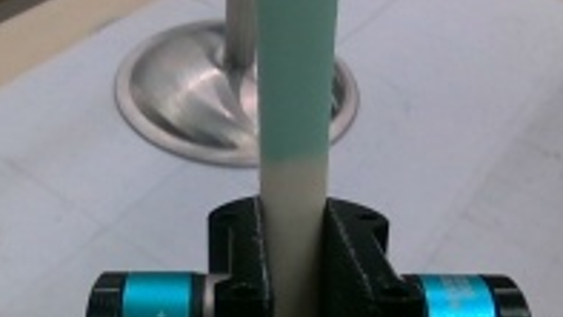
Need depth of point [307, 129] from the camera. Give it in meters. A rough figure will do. 0.09 m.
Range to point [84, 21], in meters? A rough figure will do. 0.46 m.
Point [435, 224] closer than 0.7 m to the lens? Yes.
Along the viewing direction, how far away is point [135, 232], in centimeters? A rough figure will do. 29 cm.
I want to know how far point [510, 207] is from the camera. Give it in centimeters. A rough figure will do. 34 cm.
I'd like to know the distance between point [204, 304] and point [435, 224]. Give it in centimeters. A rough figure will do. 26 cm.
